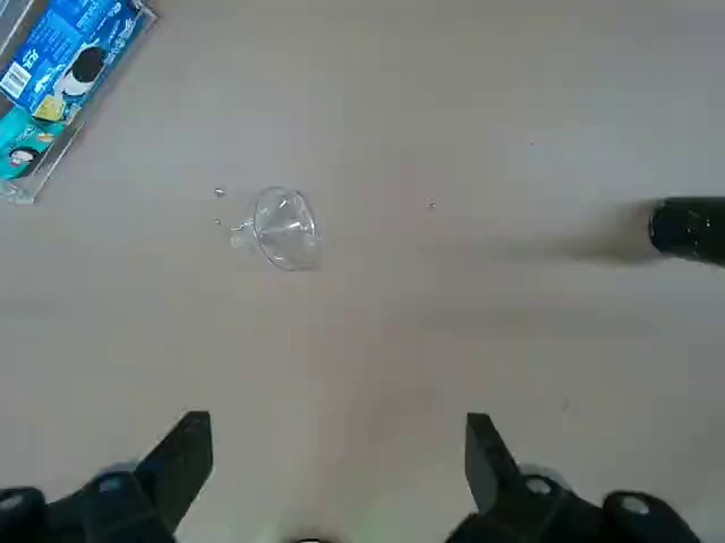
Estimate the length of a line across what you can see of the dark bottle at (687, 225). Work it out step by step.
Physical size ≈ 8.1 cm
Edge pixels: (687, 198), (687, 258)
Size in the image = 258 - 198 = 60 px
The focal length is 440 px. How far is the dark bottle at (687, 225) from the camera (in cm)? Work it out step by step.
Distance from the camera = focal length * physical size / size in the image = 440 * 8.1 / 60 = 59.4 cm
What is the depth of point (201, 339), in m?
0.650
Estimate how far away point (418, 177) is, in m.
0.611
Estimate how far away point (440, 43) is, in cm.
58.0
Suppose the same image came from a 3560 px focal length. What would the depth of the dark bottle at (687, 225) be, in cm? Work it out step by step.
Distance from the camera = focal length * physical size / size in the image = 3560 * 8.1 / 60 = 480.6 cm
